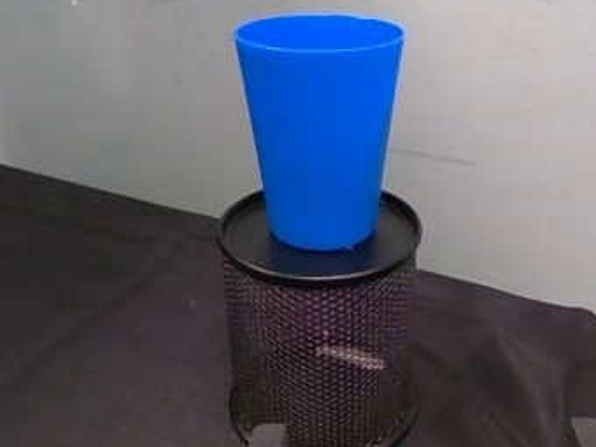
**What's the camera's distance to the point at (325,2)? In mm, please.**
approximately 717 mm

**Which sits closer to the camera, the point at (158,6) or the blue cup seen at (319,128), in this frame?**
the blue cup seen at (319,128)

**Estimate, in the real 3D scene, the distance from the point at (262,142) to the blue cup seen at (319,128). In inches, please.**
approximately 1.2 in

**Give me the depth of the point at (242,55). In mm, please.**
approximately 246 mm

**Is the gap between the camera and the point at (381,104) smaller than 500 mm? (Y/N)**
Y

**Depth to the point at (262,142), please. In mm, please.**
approximately 261 mm

